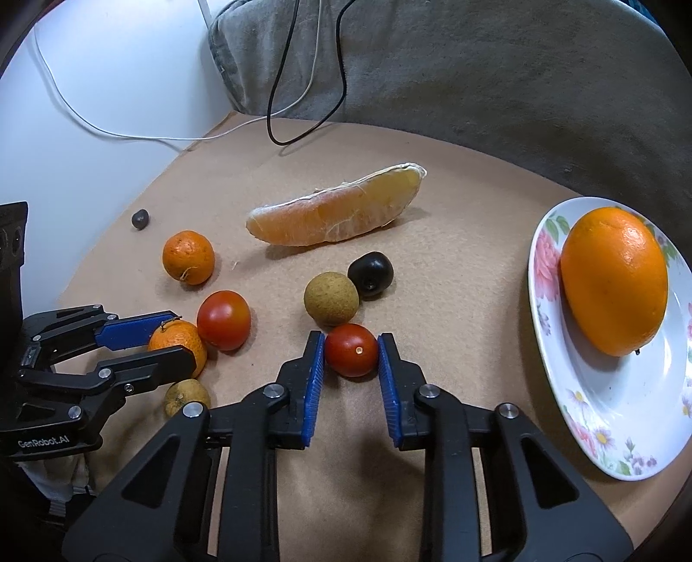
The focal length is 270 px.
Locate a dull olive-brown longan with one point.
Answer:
(331, 299)

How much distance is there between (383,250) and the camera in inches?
6.31

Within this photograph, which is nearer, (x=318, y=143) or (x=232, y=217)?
(x=232, y=217)

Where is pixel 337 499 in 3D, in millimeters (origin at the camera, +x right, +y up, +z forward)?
(-5, -100, 86)

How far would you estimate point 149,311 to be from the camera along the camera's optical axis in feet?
0.536

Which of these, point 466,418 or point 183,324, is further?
point 183,324

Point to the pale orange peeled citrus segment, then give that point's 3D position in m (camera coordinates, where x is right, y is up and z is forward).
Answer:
(333, 216), at (-0.009, 0.034, 0.158)

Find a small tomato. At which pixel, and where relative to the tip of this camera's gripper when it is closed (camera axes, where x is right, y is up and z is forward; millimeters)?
(351, 350), offset (0, 4, -21)

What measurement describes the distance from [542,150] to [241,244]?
256mm

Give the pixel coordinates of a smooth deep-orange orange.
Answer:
(614, 281)

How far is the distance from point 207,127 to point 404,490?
484 mm

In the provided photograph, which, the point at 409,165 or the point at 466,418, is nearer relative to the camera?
the point at 466,418

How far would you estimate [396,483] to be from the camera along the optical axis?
0.088m

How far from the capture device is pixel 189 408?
0.062 metres

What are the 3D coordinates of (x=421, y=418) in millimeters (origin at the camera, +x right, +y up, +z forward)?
(22, -43, 69)

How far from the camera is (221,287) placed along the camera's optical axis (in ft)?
0.546

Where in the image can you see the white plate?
(605,432)

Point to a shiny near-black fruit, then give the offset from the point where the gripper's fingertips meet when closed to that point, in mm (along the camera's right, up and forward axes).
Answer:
(371,274), offset (11, 36, 4)

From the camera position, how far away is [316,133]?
266 mm

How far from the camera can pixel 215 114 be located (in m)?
0.336

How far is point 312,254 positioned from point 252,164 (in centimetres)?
15.2

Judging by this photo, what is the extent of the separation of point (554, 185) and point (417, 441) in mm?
228

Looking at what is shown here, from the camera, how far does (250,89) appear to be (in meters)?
0.302
